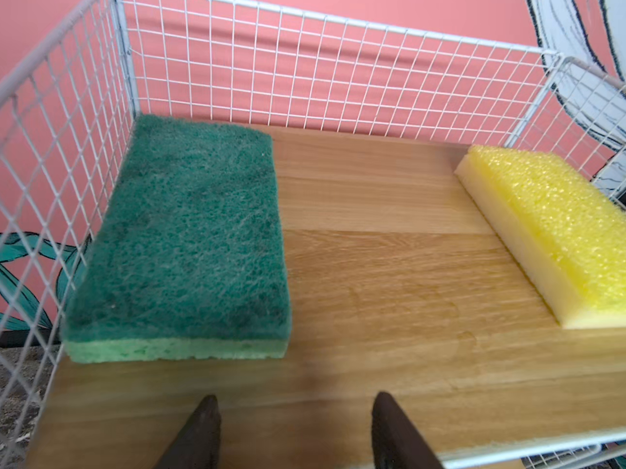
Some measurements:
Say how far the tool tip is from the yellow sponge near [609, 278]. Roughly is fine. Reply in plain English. The yellow sponge near [609, 278] sits 6 in from the gripper's fingertips.
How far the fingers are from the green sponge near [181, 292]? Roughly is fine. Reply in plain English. Right now, the green sponge near [181, 292] is 2 in from the gripper tips.
